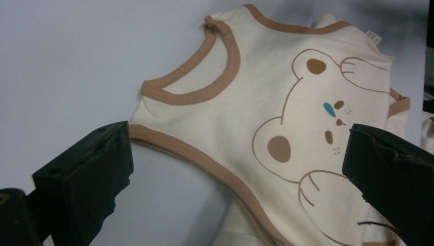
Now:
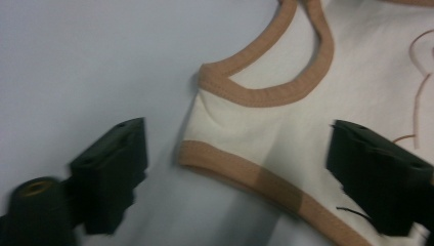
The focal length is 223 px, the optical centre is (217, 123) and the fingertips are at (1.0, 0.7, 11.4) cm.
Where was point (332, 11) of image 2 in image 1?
[242, 40]
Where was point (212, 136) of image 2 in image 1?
[147, 122]
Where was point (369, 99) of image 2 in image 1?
[258, 96]
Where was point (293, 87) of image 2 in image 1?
[205, 92]
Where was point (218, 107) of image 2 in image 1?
[153, 105]
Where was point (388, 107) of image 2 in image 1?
[269, 100]
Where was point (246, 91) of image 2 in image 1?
[173, 96]
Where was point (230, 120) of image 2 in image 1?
[161, 113]
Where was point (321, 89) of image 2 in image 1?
[227, 92]
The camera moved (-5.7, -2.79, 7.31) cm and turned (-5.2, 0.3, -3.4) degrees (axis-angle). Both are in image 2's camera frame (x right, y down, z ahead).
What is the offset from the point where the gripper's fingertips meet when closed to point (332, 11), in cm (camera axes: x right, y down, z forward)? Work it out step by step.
Match in image 1: (242, 40)
Lens distortion: small
Corrected for the turn = (242, 40) rotated by (5.2, -0.3, 3.4) degrees = (247, 18)
Shift in x = 247 - 332 = -85 px
Pixels from centre = 247 - 217 = 30 px
Depth = (focal length × move right - pixels from centre × move ahead) / shift = (223 × (-5.7) - 30 × 7.31) / (-85) = (-1271.1 - 219.3) / (-85) = -1490.4 / (-85) = 17.5 cm
Right of the camera = (x - centre x) × depth / focal length = (332 - 217) × 17.5 / 223 = 9.0 cm
Down from the camera = (y - centre y) × depth / focal length = (11 - 123) × 17.5 / 223 = -8.8 cm
From the fingertips = (right, down, depth) - fingertips = (9.0, -8.8, 17.5) - (1.0, 0.7, 11.4) = (8.0, -9.5, 6.1) cm
Between the fingers? no
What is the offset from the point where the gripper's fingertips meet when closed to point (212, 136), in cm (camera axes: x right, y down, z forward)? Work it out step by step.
Match in image 1: (147, 122)
Lens distortion: small
Corrected for the turn = (147, 122) rotated by (5.2, -0.3, 3.4) degrees = (146, 97)
Shift in x = 146 - 212 = -66 px
Pixels from centre = 146 - 217 = -71 px
Depth = (focal length × move right - pixels from centre × move ahead) / shift = (223 × (-5.7) - (-71) × 7.31) / (-66) = (-1271.1 - (-519.01)) / (-66) = -752.09 / (-66) = 11.4 cm
Right of the camera = (x - centre x) × depth / focal length = (212 - 217) × 11.4 / 223 = -0.3 cm
Down from the camera = (y - centre y) × depth / focal length = (136 - 123) × 11.4 / 223 = 0.7 cm
From the fingertips = (right, down, depth) - fingertips = (-0.3, 0.7, 11.4) - (1.0, 0.7, 11.4) = (-1.3, 0.0, 0.0) cm
Between the fingers? yes
